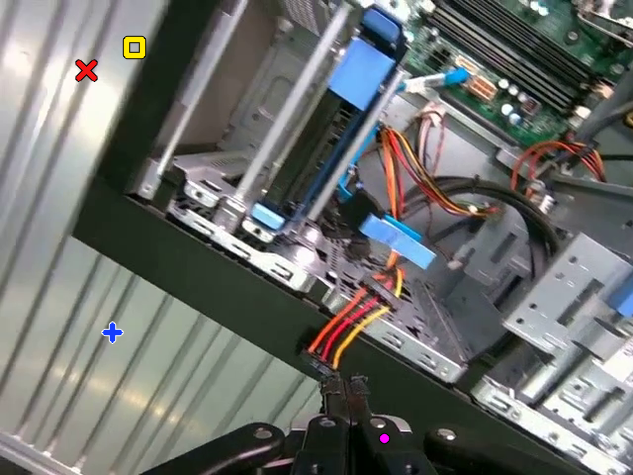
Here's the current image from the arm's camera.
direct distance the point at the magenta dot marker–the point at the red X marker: 39 centimeters
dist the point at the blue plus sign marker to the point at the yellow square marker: 29 centimeters
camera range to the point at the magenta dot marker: 10 centimeters
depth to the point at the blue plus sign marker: 42 centimeters
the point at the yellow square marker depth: 34 centimeters
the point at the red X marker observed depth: 35 centimeters
